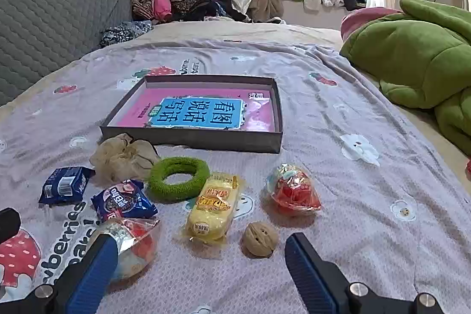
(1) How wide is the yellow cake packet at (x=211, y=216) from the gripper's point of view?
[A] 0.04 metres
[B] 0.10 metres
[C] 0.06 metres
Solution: [A] 0.04 metres
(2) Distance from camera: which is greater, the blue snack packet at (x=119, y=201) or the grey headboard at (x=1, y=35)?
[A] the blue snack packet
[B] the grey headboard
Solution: [B] the grey headboard
